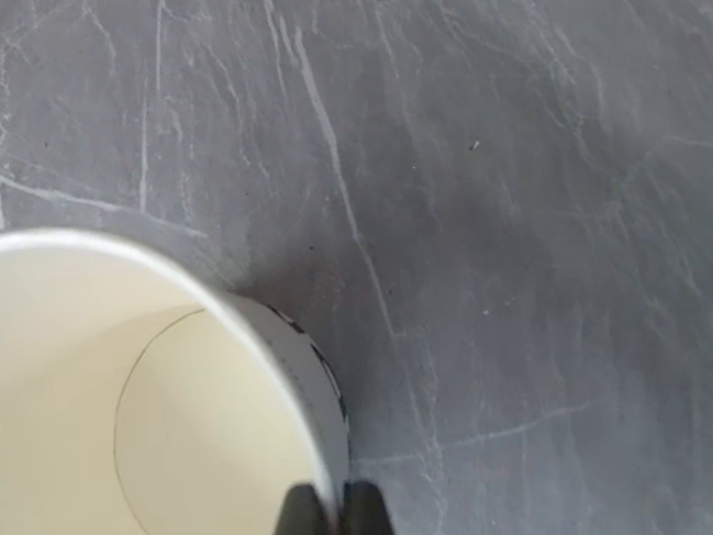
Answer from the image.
What's the distance from my viewpoint to the spot at pixel x=488, y=25 (mm)?

196

How far off is the spot at pixel x=519, y=86 from whoever took this picture (mm)?

195

is the spot at pixel x=684, y=470 further away than 250 millimetres from cam

no

Estimate the distance between the camera and the spot at pixel x=368, y=174. Measure in mm.

203

